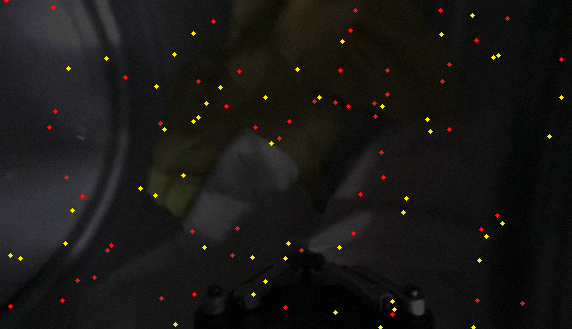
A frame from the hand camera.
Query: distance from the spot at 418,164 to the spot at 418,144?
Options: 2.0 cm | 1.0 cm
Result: 2.0 cm
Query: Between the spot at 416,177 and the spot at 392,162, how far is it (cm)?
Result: 2.8 cm
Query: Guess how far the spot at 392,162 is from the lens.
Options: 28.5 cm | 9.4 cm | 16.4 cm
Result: 28.5 cm
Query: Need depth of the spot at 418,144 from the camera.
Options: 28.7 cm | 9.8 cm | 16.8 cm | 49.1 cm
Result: 28.7 cm
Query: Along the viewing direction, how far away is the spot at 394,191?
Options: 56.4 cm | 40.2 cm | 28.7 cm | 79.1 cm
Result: 28.7 cm
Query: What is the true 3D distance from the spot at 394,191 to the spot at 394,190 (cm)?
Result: 0.1 cm
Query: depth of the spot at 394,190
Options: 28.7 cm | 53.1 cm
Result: 28.7 cm
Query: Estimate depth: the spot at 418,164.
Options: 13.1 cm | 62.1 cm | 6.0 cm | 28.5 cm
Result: 28.5 cm
